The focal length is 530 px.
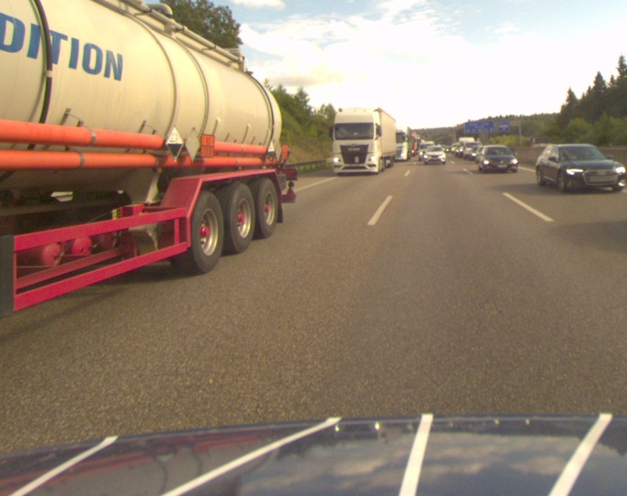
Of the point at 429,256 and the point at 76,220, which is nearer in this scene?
the point at 76,220

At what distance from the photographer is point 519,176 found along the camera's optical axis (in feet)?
75.6

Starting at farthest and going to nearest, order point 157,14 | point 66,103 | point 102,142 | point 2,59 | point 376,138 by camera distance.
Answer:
point 376,138, point 157,14, point 102,142, point 66,103, point 2,59

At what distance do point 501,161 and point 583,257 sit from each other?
20481mm

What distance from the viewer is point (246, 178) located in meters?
10.2

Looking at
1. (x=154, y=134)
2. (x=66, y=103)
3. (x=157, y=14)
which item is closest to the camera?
(x=66, y=103)

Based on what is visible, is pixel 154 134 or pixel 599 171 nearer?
pixel 154 134

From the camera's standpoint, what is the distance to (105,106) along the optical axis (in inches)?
212

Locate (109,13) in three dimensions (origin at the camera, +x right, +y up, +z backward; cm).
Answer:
(-229, 274, -640)

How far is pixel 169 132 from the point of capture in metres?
6.59

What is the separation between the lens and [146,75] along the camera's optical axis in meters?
6.06

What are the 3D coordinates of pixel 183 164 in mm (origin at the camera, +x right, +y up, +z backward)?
(-1534, 1076, -7043)

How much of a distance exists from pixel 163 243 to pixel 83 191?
0.97 metres

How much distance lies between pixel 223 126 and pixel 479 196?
9989 mm

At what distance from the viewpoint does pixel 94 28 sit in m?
5.63

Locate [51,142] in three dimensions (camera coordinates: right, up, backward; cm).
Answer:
(-210, 93, -491)

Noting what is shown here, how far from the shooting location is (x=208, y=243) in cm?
759

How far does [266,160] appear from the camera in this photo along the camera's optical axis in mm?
9630

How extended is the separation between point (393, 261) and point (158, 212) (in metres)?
3.19

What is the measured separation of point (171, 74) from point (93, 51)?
58.9 inches

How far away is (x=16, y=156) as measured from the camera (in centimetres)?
419

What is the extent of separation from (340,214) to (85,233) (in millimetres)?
6663

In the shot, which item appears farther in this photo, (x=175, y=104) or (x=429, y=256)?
(x=429, y=256)
